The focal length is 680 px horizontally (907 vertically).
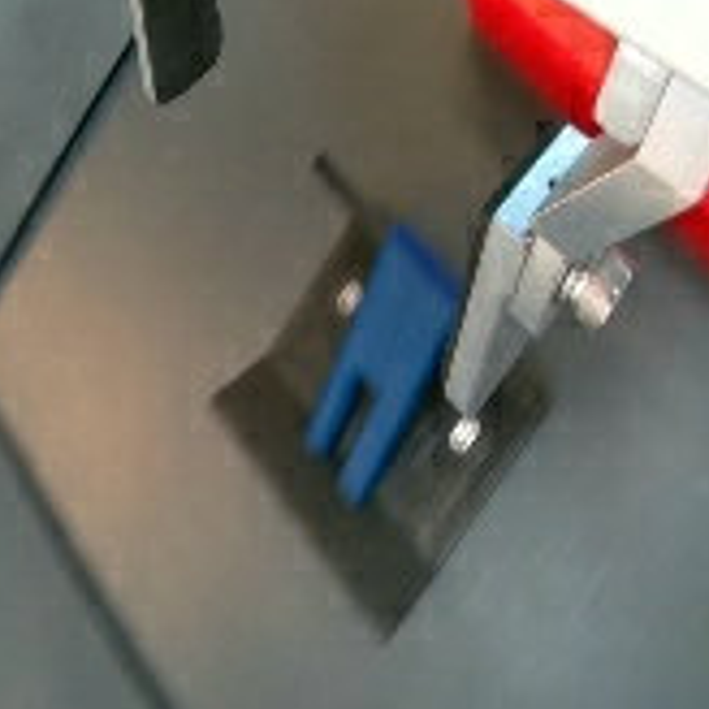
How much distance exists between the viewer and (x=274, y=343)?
1.166 ft

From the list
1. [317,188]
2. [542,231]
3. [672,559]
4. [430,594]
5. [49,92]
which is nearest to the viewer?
[542,231]

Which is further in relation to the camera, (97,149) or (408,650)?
(97,149)

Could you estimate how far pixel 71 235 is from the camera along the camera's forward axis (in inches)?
15.86

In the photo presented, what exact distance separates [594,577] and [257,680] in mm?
170

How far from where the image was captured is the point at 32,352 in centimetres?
40.4

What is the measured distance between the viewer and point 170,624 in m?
0.366

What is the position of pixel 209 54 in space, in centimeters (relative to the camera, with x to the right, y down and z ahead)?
(-3.5, -5.5, 16.0)

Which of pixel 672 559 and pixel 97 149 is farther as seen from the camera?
pixel 97 149

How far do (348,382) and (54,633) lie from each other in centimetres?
19.8

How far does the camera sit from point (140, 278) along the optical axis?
0.388 meters

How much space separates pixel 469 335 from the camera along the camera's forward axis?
12.0 centimetres

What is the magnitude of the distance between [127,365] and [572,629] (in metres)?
0.256

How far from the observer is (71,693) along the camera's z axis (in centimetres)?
34.6

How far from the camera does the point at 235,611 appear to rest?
0.357 metres

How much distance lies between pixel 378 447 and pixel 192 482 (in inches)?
4.74

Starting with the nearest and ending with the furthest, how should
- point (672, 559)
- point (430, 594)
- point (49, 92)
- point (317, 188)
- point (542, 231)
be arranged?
point (542, 231)
point (672, 559)
point (430, 594)
point (317, 188)
point (49, 92)

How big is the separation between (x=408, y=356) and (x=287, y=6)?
186 millimetres

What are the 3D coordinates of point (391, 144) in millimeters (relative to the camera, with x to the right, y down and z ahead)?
(19, -82, 354)

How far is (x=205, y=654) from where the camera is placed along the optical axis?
1.180 feet

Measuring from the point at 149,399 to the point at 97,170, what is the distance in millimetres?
115

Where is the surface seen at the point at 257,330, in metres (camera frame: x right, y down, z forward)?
(-0.053, -0.010, 0.366)

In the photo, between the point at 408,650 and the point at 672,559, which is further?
the point at 408,650
